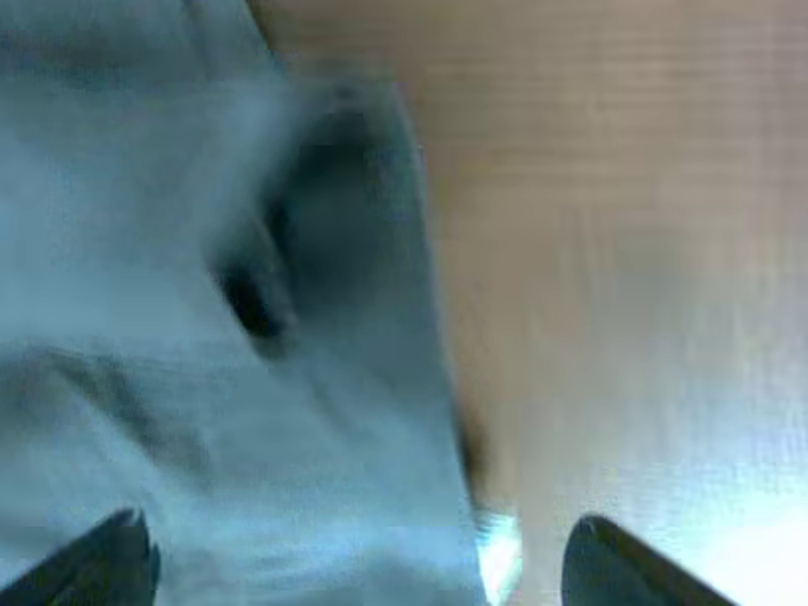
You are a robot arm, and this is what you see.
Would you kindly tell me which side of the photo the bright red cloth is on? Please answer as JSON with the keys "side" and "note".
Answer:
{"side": "left", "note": "The cloth is blue-grey rather than bright red."}
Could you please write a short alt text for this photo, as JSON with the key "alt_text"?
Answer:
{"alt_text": "Blurry close-up of rumpled blue-grey fabric on a brownish surface, with two dark gripper tips at the bottom edge."}
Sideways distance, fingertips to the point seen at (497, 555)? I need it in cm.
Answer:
right 3.7
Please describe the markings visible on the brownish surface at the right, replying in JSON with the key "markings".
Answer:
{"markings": "faint, blurry streaks or lines, with a bright glare towards the bottom right"}
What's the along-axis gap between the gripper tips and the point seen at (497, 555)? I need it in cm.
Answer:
5.8
